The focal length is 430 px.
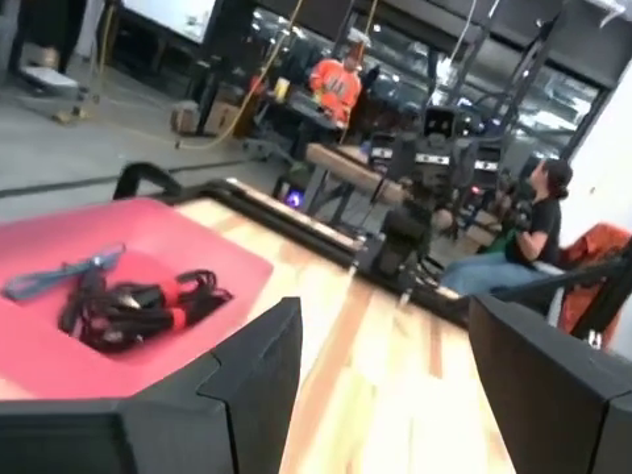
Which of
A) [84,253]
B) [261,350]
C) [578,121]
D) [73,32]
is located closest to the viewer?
[261,350]

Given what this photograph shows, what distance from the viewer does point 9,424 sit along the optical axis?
3.7cm

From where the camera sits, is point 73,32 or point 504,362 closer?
point 504,362

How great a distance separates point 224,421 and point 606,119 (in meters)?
5.338

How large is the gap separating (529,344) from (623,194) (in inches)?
201.79

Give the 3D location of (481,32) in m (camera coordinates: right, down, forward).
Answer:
(1.837, -2.274, 4.608)

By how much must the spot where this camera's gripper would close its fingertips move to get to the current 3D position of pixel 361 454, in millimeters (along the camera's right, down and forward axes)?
(23, 178, 273)

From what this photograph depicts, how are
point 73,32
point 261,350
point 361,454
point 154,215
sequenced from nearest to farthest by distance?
1. point 261,350
2. point 361,454
3. point 154,215
4. point 73,32

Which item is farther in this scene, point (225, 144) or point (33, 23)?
point (225, 144)

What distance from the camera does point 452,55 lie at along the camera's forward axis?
4.698m

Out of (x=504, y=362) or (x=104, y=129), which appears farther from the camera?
(x=104, y=129)

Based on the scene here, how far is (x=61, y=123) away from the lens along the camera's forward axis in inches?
133.84

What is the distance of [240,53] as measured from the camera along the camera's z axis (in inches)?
166.98

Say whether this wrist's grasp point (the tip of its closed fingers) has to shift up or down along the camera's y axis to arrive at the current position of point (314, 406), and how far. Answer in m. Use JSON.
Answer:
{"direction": "down", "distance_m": 0.145}

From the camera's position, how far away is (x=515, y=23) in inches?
177.71

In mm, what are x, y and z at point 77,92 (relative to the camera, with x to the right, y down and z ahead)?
(-2050, -1241, 3812)

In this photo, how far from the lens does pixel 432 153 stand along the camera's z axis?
1.948 ft

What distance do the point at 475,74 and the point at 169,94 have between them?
364.6 centimetres

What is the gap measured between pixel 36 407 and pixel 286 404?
2.23 inches

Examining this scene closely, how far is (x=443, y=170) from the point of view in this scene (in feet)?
1.949

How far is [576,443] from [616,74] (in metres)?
5.574

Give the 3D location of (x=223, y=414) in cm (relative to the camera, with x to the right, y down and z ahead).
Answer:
(-1.2, 2.3, 5.6)

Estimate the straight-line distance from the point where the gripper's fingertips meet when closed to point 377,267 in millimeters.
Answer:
687

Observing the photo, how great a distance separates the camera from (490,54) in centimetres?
462.5

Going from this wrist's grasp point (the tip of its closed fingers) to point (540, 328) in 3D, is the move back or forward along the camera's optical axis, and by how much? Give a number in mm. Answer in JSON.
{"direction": "back", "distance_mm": 28}

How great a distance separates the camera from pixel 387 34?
4.768 m

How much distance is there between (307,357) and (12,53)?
4010 millimetres
